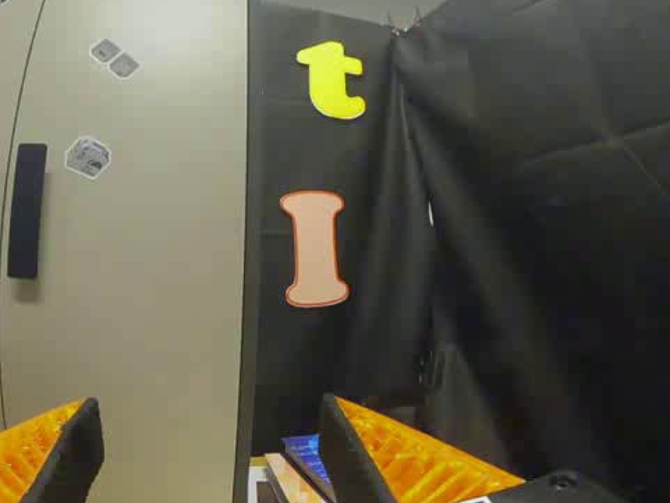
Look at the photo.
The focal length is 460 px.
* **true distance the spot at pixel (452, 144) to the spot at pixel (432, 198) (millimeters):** 161
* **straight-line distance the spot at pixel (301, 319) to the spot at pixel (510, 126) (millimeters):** 799
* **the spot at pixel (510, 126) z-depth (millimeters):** 873
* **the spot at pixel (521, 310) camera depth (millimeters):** 887
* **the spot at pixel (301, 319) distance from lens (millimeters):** 1263
